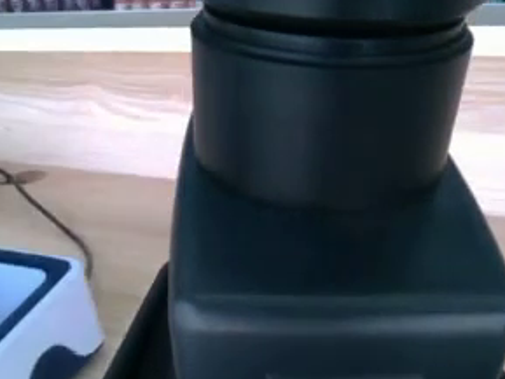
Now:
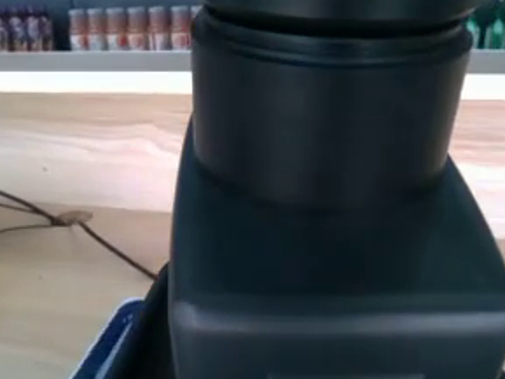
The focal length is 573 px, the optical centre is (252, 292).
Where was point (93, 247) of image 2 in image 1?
[27, 203]
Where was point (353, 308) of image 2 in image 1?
on the gripper
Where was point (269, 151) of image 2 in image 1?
on the gripper
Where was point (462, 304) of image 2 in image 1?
on the gripper
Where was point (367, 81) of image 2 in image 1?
on the gripper
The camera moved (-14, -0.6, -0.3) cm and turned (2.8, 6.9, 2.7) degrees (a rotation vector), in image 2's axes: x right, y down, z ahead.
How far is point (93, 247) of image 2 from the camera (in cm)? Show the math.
Same point in image 1: (27, 203)
Lens distortion: small
Without the rotation = (27, 203) rotated by (-2.8, -6.9, -2.7) degrees = (-59, 240)
Shift in x = -59 − 93 = -152 px
Pixels from centre = -59 − 252 = -311 px
Depth = (focal length × move right − pixels from centre × move ahead) ÷ shift = (573 × (-14) − (-311) × (-0.3)) ÷ (-152) = (-8022 − 93.3) ÷ (-152) = -8115.3 ÷ (-152) = 53.4 cm
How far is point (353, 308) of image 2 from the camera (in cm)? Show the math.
Same point in image 1: it moves with the camera, so can't triangulate
Depth ≈ 5.8 cm
